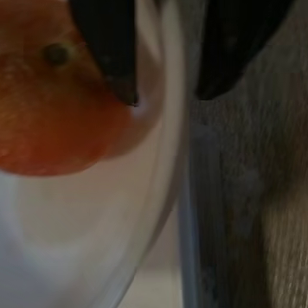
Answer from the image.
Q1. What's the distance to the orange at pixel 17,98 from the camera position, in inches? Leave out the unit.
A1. 3.8

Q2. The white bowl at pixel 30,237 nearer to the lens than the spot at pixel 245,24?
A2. Nope

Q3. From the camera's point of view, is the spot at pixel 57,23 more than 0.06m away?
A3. Yep

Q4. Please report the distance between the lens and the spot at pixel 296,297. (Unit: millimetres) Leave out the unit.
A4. 170

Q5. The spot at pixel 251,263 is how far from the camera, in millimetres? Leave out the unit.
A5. 179

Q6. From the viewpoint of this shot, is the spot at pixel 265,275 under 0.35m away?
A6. Yep

